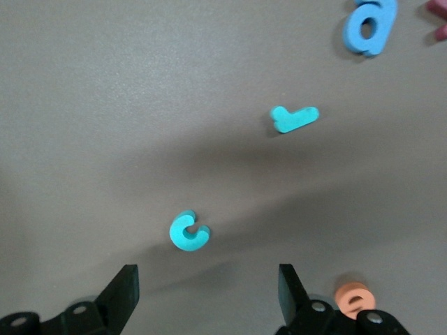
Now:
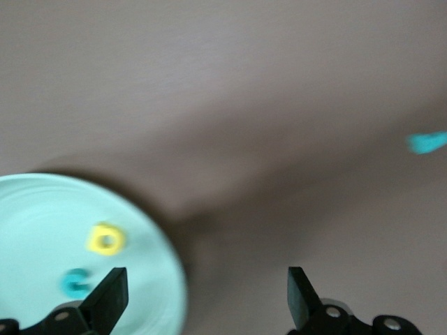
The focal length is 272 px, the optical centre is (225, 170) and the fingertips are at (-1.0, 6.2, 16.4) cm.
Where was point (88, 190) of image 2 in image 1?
out of view
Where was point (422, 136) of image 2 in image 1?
[287, 110]
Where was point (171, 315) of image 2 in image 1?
out of view
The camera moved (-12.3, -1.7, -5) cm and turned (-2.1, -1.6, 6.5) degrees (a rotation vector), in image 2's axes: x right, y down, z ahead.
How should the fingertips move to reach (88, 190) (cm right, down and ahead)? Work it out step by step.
In image 1: out of view, so can't triangulate
Depth ≈ 19.2 cm
Right of the camera = (x - centre x) * depth / focal length = (88 - 225) * 19.2 / 272 = -9.7 cm
Down from the camera = (y - centre y) * depth / focal length = (190 - 170) * 19.2 / 272 = 1.4 cm
From the fingertips = (right, down, depth) - fingertips = (-9.7, 1.4, 19.2) - (-1.0, 6.2, 16.4) = (-8.7, -4.8, 2.8) cm
Would the fingertips close on that exact spot? no
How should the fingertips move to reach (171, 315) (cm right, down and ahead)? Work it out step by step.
In image 1: out of view, so can't triangulate
Depth ≈ 21.8 cm
Right of the camera = (x - centre x) * depth / focal length = (171 - 225) * 21.8 / 272 = -4.3 cm
Down from the camera = (y - centre y) * depth / focal length = (315 - 170) * 21.8 / 272 = 11.6 cm
From the fingertips = (right, down, depth) - fingertips = (-4.3, 11.6, 21.8) - (-1.0, 6.2, 16.4) = (-3.3, 5.4, 5.4) cm
Would the fingertips close on that exact spot? no
